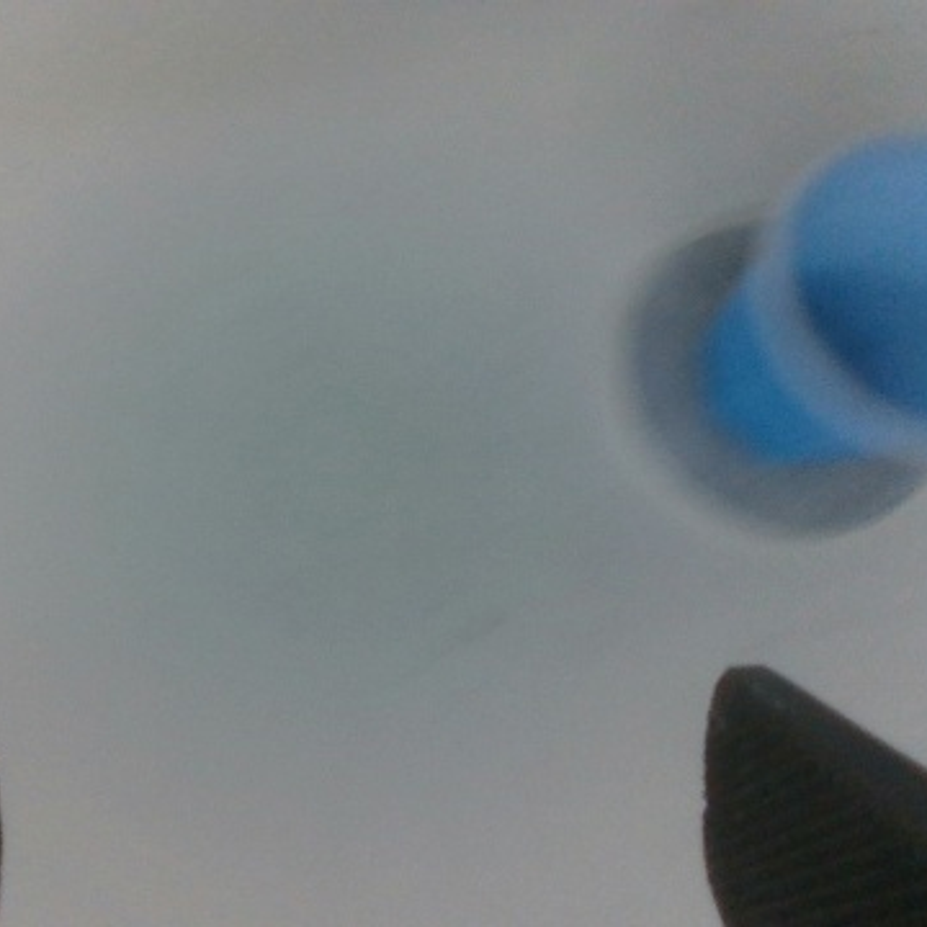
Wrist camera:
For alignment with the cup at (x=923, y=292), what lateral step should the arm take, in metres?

Roughly 0.140 metres to the right.

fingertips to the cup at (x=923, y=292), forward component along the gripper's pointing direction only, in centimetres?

17.3 centimetres along the approach axis.

